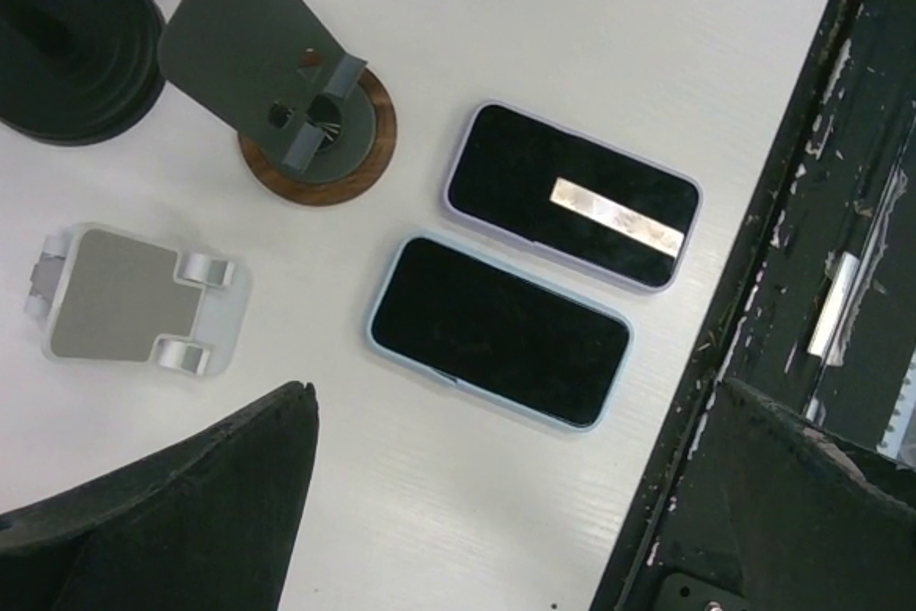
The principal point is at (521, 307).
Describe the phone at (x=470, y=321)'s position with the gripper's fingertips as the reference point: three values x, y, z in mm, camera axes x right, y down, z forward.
-28, -10, 250

